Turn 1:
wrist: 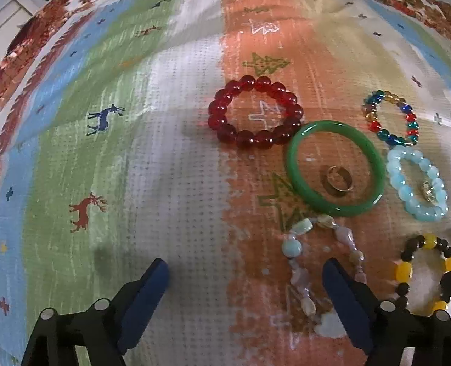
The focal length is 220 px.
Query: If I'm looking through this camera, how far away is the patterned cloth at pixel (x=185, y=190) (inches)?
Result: About 5.2 inches from the camera.
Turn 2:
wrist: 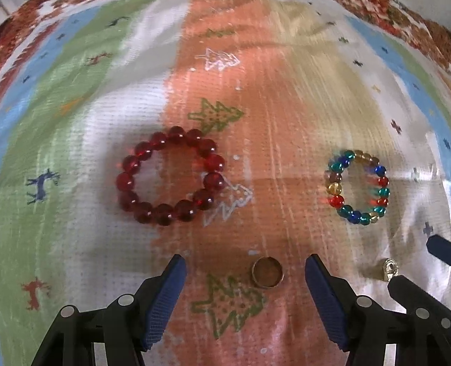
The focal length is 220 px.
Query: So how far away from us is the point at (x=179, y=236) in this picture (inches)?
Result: The depth is 4.9 inches.
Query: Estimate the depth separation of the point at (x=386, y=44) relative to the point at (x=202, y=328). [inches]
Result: 7.9 inches, approximately.
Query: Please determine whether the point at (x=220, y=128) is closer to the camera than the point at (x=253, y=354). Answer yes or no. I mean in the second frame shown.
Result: no
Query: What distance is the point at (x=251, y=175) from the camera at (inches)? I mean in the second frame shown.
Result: The depth is 5.7 inches.
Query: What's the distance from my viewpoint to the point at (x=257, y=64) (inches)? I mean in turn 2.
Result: Its depth is about 7.6 inches.
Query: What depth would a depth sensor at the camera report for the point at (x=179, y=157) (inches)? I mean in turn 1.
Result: Somewhere near 5.5 inches.
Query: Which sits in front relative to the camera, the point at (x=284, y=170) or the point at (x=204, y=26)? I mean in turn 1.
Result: Pretty sure it's the point at (x=284, y=170).
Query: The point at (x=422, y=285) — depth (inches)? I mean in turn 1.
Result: 3.7 inches from the camera.
